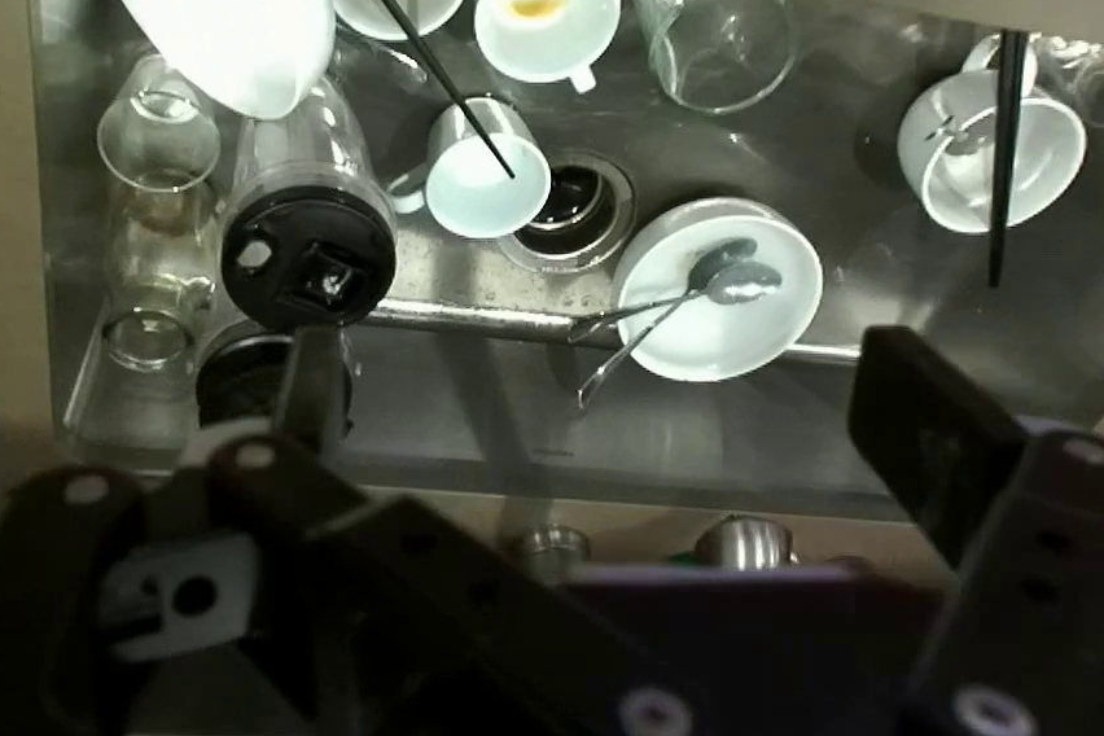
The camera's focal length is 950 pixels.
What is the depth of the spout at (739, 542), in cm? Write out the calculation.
True size ≈ 4.8 cm
Edges: (696, 542), (792, 542)
Size in the image = 792 − 696 = 96 px
Distance = focal length × true size / size in the image = 950 × 4.8 / 96 = 47.5 cm
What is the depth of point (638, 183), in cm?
76.8
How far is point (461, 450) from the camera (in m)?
0.728
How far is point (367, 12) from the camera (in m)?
0.609
